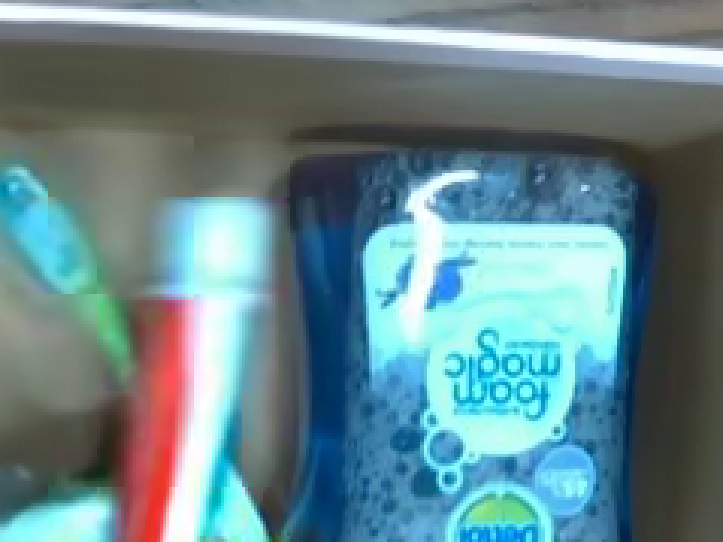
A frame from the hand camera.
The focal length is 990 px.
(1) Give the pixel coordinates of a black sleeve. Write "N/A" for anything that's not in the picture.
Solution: N/A
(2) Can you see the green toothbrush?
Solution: Yes.
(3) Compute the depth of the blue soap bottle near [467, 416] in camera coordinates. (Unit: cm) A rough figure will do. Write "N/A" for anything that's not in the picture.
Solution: Roughly 21 cm.
